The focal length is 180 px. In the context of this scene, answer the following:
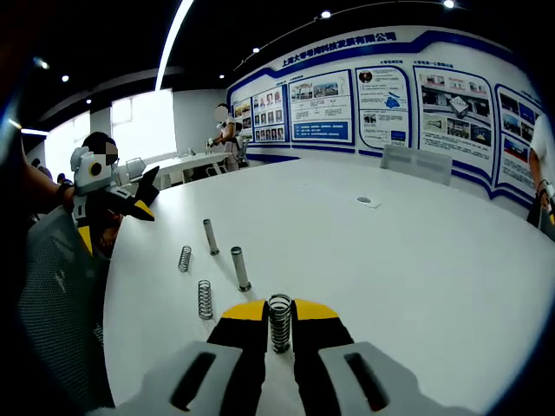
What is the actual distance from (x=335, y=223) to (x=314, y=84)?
267.1 centimetres

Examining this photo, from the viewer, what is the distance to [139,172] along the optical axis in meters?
3.175

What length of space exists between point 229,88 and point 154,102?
6.559ft

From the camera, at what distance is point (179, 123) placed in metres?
3.612

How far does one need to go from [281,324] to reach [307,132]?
9.470 ft

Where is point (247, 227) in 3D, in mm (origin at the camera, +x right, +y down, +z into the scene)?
(-65, 26, 354)

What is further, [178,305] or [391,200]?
[391,200]

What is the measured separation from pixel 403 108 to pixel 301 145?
5.668 feet

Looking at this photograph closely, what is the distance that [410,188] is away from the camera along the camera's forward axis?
566 mm

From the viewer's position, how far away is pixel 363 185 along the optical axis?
597mm

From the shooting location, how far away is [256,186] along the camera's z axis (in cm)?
61.6

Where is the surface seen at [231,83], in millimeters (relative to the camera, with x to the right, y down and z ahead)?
(-1290, -3403, 3745)

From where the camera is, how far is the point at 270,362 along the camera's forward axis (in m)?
0.121

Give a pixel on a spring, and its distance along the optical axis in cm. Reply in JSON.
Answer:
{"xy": [279, 323], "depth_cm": 10.8}

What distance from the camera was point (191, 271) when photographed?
236 millimetres

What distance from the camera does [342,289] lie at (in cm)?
19.9

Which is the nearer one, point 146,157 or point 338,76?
point 338,76

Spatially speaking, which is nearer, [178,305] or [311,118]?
[178,305]
